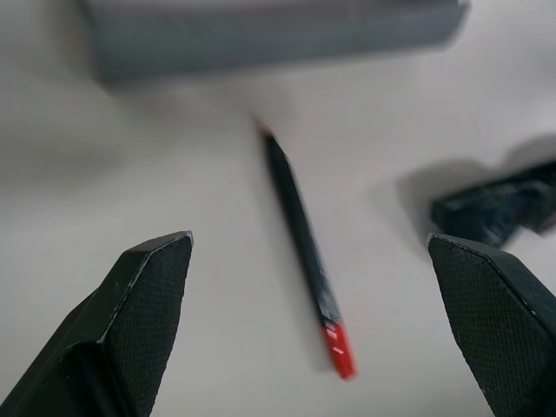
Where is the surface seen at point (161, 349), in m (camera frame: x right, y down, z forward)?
(-0.027, 0.031, 0.078)

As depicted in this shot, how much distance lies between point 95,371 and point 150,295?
1.8cm

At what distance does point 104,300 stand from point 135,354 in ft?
0.040

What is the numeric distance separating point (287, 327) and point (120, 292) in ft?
0.417

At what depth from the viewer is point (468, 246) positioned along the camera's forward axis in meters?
0.084

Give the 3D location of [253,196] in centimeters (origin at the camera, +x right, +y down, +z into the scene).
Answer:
(-1.2, -0.8, 16.4)

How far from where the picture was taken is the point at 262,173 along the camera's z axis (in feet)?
0.539

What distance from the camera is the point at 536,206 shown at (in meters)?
0.206

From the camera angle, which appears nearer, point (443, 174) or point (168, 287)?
point (168, 287)

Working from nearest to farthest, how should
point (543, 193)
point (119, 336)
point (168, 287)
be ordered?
point (119, 336) → point (168, 287) → point (543, 193)

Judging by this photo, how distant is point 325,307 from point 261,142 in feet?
0.299

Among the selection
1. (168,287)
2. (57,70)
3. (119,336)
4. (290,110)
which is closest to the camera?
(119,336)

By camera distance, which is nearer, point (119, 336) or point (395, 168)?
point (119, 336)

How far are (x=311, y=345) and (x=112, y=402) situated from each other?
0.138 m

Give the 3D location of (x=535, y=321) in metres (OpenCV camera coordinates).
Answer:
(0.045, 0.019, 0.060)

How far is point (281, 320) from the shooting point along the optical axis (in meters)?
0.177

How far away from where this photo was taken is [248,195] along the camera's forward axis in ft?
0.536

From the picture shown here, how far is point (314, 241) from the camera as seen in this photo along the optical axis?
0.577 ft

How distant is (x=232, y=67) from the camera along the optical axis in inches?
5.75

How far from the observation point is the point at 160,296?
79 mm

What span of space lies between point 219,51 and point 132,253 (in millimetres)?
90

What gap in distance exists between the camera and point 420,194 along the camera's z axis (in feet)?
0.645

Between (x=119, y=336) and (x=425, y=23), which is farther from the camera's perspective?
(x=425, y=23)
